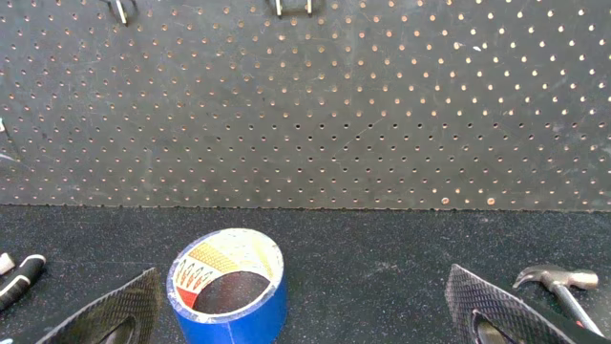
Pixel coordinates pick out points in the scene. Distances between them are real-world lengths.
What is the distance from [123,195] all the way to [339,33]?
1.055ft

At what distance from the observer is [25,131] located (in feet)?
1.20

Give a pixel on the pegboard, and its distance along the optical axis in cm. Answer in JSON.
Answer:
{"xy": [305, 115], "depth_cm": 33.0}

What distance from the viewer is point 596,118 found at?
0.31 metres

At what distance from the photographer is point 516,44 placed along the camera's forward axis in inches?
11.29

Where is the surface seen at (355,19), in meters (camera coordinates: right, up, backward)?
(0.048, 0.144, -0.289)

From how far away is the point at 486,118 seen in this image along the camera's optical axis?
0.32 metres

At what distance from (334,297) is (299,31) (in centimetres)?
24.6

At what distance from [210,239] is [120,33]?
0.740 ft

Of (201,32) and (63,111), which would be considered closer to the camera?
(201,32)

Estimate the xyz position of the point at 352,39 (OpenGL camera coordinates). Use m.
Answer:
(0.047, 0.129, -0.296)

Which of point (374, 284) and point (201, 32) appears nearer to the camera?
point (374, 284)

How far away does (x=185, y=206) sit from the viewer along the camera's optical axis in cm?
39.3

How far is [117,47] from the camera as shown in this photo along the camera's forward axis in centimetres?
31.7

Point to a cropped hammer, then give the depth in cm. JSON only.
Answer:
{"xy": [558, 280], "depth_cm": 26.5}

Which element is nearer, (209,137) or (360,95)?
(360,95)

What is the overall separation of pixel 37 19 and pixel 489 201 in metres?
0.52

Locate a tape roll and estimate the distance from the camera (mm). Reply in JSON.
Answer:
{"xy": [230, 329], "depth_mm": 205}

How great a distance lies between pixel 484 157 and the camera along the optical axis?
1.098ft

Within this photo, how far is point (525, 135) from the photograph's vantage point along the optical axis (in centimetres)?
32.1
